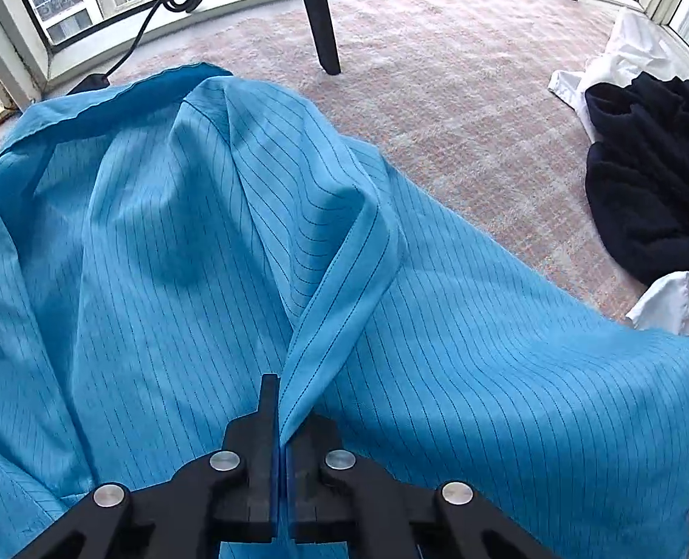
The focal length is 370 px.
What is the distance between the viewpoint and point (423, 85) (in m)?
0.37

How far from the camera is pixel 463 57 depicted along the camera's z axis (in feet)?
1.31

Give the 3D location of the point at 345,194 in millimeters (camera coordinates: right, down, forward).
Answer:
(1, -26, 115)

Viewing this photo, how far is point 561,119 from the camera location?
377mm

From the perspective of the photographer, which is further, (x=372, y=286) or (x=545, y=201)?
(x=545, y=201)

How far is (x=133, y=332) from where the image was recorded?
0.14 m

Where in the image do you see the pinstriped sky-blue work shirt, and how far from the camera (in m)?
(180,264), 0.155 m

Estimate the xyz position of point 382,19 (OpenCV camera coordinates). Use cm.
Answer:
(6.5, -34.7, 41.5)

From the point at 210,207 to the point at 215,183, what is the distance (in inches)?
0.45

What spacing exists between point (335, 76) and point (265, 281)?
0.991 ft

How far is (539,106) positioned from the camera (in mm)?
382

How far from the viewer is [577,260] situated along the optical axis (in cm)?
30.2

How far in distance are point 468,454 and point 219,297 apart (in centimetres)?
11.8

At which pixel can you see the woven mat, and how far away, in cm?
[460, 76], 38.1 cm

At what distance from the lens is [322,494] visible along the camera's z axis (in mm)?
69

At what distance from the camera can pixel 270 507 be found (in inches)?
2.52

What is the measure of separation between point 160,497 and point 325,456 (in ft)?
0.12

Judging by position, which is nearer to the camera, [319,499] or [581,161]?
[319,499]

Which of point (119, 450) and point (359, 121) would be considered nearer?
point (119, 450)
